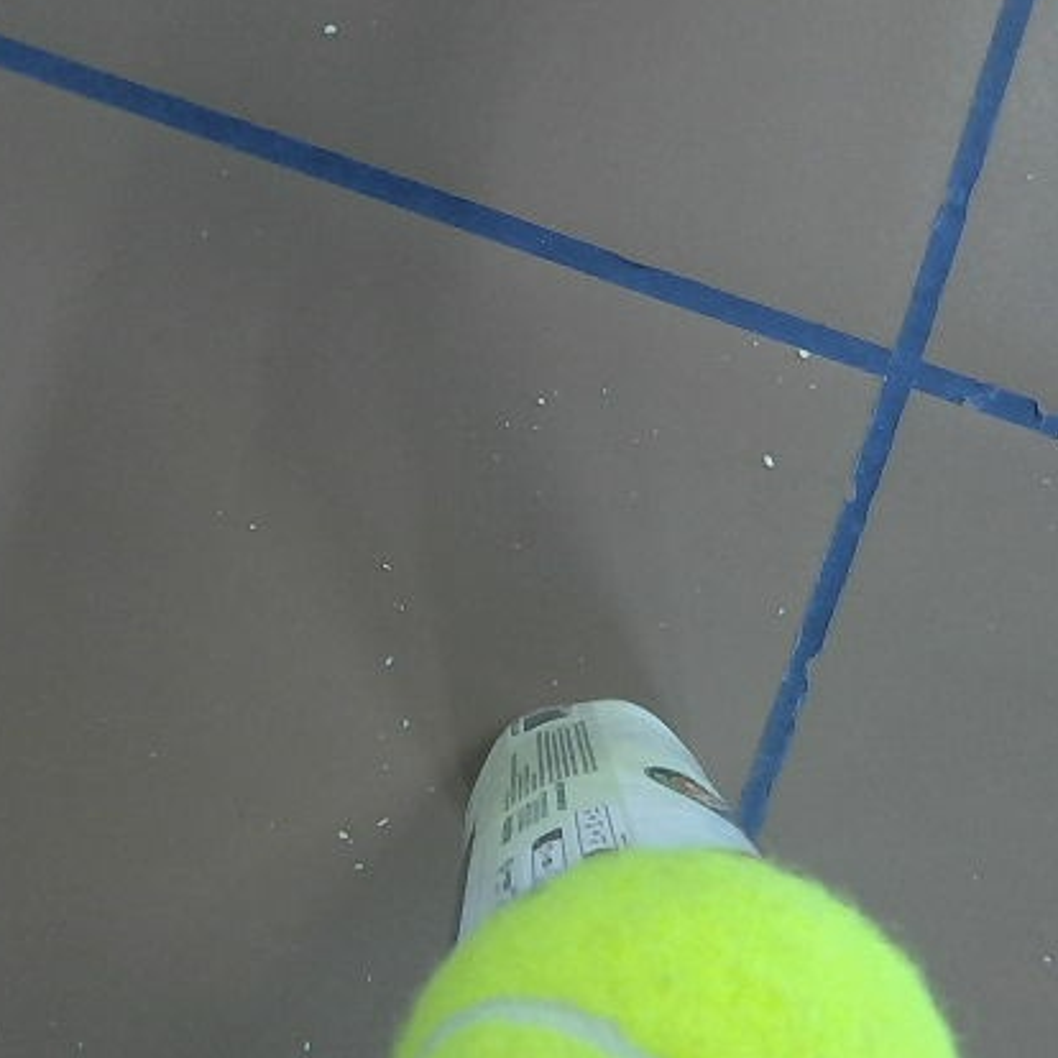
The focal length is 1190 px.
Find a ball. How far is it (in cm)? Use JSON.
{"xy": [660, 974], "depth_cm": 15.2}
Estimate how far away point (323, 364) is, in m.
0.389
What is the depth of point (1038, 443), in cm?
39.9
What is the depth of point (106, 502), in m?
0.386
